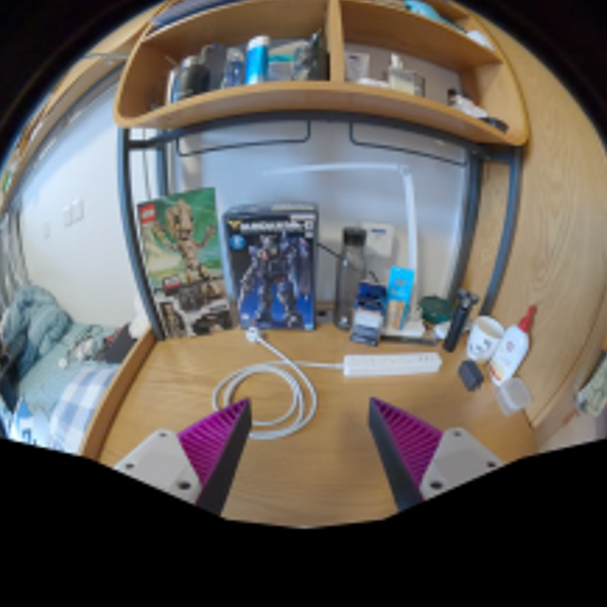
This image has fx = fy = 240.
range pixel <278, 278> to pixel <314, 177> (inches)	11.3
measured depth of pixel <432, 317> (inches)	24.6
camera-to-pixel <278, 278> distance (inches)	21.2
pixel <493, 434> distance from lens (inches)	12.4
